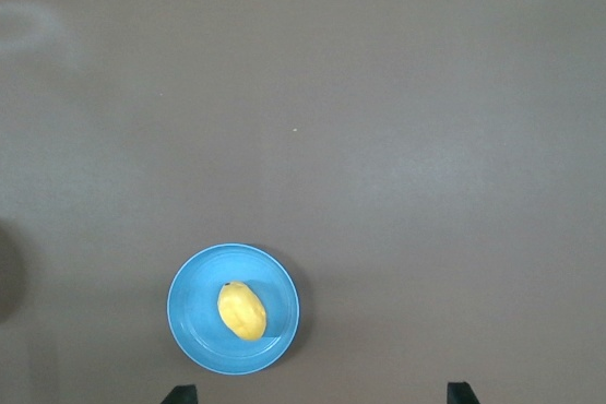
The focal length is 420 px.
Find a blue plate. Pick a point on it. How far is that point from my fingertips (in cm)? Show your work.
Where the fingertips would meet: pixel (323, 391), depth ≈ 16.4 cm
Blue plate: pixel (190, 323), depth ≈ 64.1 cm
Ahead = object depth - fingertip depth = 64.1 - 16.4 = 47.7 cm
Right of the fingertips ≈ -23.3 cm
Down from the fingertips ≈ 7.1 cm
Straight-line distance = √(ahead² + right² + down²) = √(47.7² + (-23.3)² + 7.1²) = 53.6 cm
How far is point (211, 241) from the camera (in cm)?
64.1
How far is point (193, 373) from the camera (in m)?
0.654
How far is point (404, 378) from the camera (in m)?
0.646
